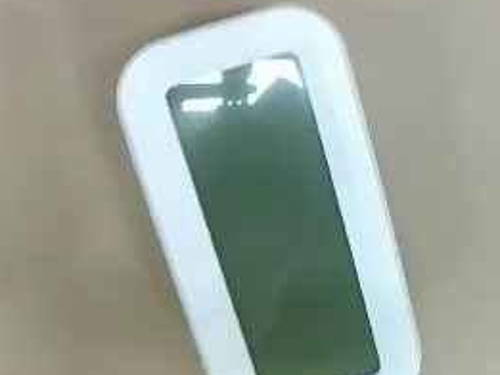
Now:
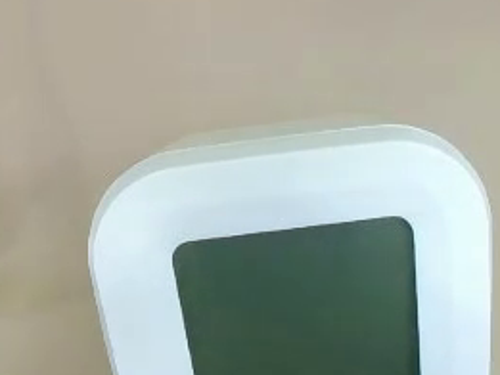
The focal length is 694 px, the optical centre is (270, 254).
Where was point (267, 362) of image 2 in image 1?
moved
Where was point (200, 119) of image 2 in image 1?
hidden
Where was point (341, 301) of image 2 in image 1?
moved
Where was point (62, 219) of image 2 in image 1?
[32, 331]
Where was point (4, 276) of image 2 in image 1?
out of view
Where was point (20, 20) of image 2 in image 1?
out of view
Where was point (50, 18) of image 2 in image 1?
out of view
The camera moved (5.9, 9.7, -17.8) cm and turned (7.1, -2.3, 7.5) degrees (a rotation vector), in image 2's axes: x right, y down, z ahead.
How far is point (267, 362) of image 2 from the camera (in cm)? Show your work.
In image 1: it moved, so can't triangulate
Depth by eye ≈ 11.3 cm
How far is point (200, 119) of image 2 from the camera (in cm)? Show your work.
In image 1: hidden, so can't triangulate
Depth by eye ≈ 43.4 cm
